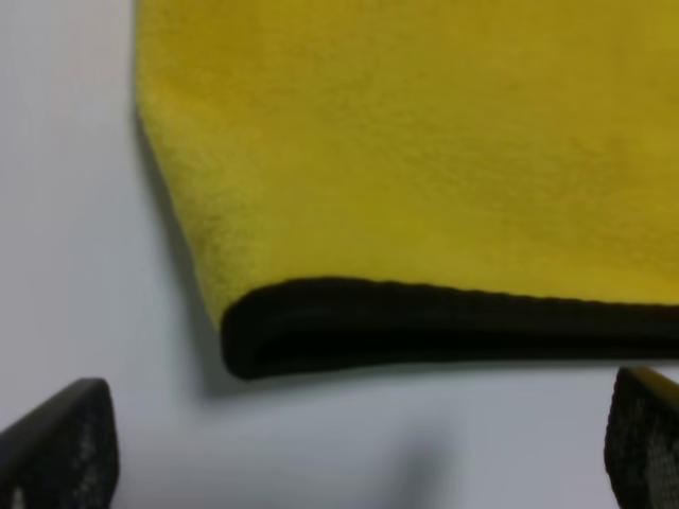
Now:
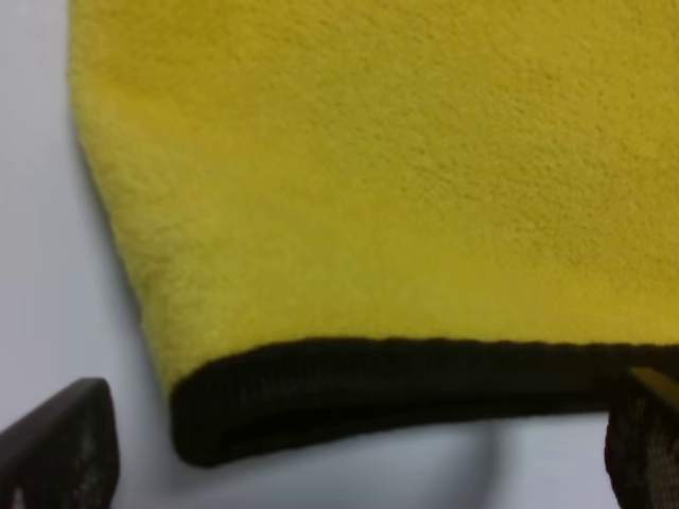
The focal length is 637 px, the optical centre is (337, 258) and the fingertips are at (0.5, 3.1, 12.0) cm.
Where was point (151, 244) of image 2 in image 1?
[205, 207]
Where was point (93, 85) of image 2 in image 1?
[156, 88]
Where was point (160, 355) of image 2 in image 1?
[214, 288]
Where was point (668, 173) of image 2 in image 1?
[614, 166]
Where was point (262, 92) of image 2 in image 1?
[284, 96]
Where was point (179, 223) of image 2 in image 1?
[227, 191]
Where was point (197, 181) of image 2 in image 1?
[239, 161]
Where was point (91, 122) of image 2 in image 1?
[155, 116]
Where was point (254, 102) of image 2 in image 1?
[277, 103]
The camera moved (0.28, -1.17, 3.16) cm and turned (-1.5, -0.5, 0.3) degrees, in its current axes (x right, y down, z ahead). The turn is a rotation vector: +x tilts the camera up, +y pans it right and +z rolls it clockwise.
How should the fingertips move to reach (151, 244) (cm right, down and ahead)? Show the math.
Match in image 1: (205, 207)
Lens distortion: small
With the camera's turn undone = (205, 207) rotated by (1.5, 0.5, -0.3) degrees = (210, 191)
Shift in x = 210 - 151 = 59 px
Pixels from centre = 210 - 337 = -127 px
Depth = (focal length * move right - pixels from centre * move ahead) / shift = (637 * 0.28 - (-127) * 3.16) / 59 = (178.36 - (-401.32)) / 59 = 579.68 / 59 = 9.8 cm
Right of the camera = (x - centre x) * depth / focal length = (151 - 337) * 9.8 / 637 = -2.9 cm
Down from the camera = (y - centre y) * depth / focal length = (244 - 258) * 9.8 / 637 = -0.2 cm
Offset = (right, down, depth) - fingertips = (-2.9, -0.2, 9.8) - (0.5, 3.1, 12.0) = (-3.4, -3.3, -2.2) cm
Between the fingers? no
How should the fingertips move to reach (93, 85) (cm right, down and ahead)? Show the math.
Match in image 1: (156, 88)
Lens distortion: small
With the camera's turn undone = (156, 88) rotated by (1.5, 0.5, -0.3) degrees = (160, 71)
Shift in x = 160 - 93 = 67 px
Pixels from centre = 160 - 337 = -177 px
Depth = (focal length * move right - pixels from centre * move ahead) / shift = (637 * 0.28 - (-177) * 3.16) / 67 = (178.36 - (-559.32)) / 67 = 737.68 / 67 = 11.0 cm
Right of the camera = (x - centre x) * depth / focal length = (93 - 337) * 11.0 / 637 = -4.2 cm
Down from the camera = (y - centre y) * depth / focal length = (85 - 258) * 11.0 / 637 = -3.0 cm
Offset = (right, down, depth) - fingertips = (-4.2, -3.0, 11.0) - (0.5, 3.1, 12.0) = (-4.7, -6.1, -1.0) cm
Between the fingers? no
